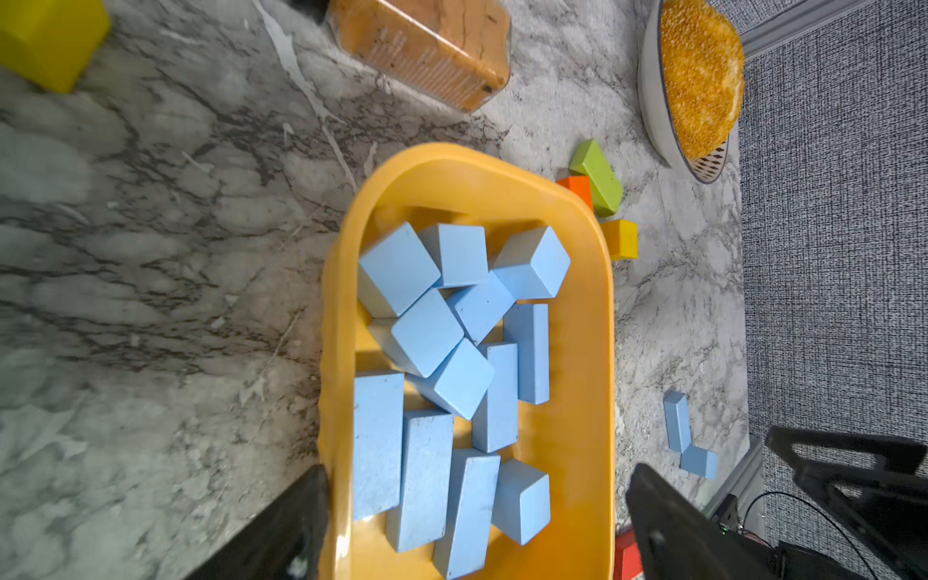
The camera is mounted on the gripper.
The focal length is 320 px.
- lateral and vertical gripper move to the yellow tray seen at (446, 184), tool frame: left 1.2 centimetres / up 6.4 centimetres
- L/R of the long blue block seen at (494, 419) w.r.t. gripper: right
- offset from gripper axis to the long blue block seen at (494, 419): right 1.2 centimetres / down 6.0 centimetres
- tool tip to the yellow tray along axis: 8.7 centimetres
